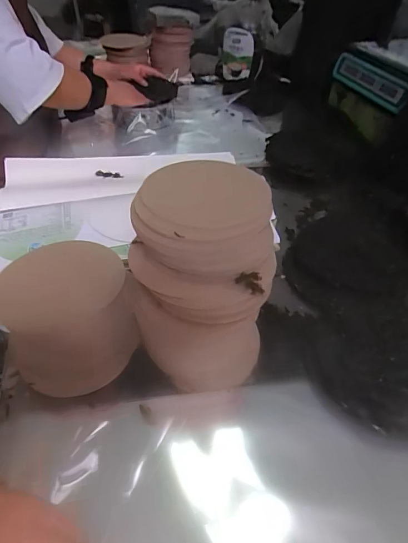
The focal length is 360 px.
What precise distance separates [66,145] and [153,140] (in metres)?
0.22

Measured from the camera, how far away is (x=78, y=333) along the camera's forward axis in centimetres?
41.9

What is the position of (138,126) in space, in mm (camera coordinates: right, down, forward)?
(-169, -375, 942)

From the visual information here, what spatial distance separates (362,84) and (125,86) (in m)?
0.62

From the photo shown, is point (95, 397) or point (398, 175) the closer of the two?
point (95, 397)

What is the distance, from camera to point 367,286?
563 mm

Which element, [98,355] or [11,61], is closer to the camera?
[98,355]

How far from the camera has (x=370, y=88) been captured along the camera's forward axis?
95.1 centimetres

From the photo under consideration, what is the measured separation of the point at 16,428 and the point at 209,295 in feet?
0.91

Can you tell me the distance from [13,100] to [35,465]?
2.018 ft

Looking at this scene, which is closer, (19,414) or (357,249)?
(19,414)

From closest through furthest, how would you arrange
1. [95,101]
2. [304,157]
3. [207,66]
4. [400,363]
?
1. [400,363]
2. [95,101]
3. [304,157]
4. [207,66]

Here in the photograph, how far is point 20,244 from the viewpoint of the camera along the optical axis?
0.57 m

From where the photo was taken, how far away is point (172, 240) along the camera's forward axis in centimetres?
33.9

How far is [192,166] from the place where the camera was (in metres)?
0.43

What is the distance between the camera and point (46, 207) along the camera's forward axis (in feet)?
2.07

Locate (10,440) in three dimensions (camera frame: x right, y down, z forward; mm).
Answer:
(-218, 191, 410)

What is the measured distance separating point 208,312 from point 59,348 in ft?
0.59

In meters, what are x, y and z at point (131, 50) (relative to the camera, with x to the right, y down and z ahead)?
(-0.226, -0.689, 1.131)

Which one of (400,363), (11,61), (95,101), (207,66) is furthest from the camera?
(207,66)

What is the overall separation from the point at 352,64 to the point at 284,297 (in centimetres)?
75.5

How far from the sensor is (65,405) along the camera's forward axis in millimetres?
442

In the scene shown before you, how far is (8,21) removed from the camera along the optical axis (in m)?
0.59
